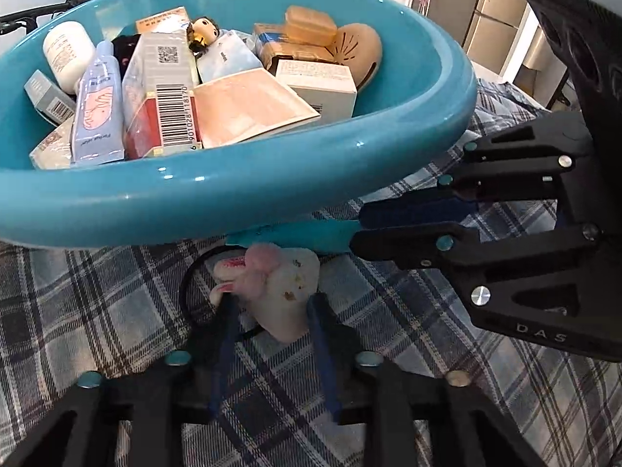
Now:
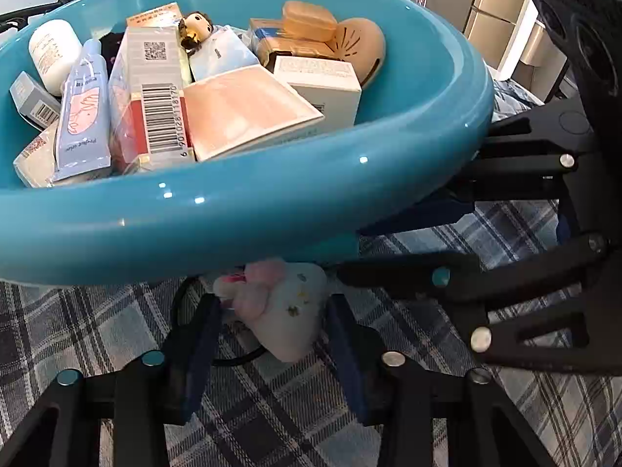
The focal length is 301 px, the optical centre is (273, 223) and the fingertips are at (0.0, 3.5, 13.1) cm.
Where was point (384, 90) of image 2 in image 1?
[379, 89]
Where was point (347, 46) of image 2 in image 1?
[345, 50]
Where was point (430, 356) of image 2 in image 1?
[420, 340]
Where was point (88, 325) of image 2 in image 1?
[98, 307]
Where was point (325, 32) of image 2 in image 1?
[325, 37]
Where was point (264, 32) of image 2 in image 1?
[267, 36]
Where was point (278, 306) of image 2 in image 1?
[275, 291]
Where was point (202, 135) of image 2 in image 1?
[210, 131]
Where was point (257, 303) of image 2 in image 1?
[255, 288]
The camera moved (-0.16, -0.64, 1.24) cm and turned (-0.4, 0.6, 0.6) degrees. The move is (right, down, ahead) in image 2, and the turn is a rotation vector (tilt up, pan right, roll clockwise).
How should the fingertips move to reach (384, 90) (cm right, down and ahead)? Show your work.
In image 1: (379, 89)
Lens distortion: large, but it has little effect on this depth
Corrected for the turn = (379, 89) rotated by (0.4, -0.6, -0.6) degrees = (374, 86)
Disparity in x = 374 - 384 = -10 px
Pixels from centre = 374 - 273 = 101 px
Depth = (focal length · move right - pixels from centre · move ahead) / disparity = (301 · (-0.16) - 101 · 1.24) / (-10) = (-48.16 - 125.24) / (-10) = -173.4 / (-10) = 17.3 cm
Right of the camera ≈ 7.2 cm
Down from the camera ≈ -8.7 cm
Offset = (right, down, depth) - fingertips = (7.2, -8.7, 17.3) - (0.0, 3.5, 13.1) = (7.2, -12.2, 4.2) cm
Between the fingers? no
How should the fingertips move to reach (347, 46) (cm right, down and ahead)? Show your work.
In image 1: (345, 50)
Lens distortion: too large to triangulate
Depth ≈ 19.3 cm
Right of the camera ≈ 5.5 cm
Down from the camera ≈ -13.3 cm
Offset = (right, down, depth) - fingertips = (5.5, -13.3, 19.3) - (0.0, 3.5, 13.1) = (5.5, -16.8, 6.2) cm
Between the fingers? no
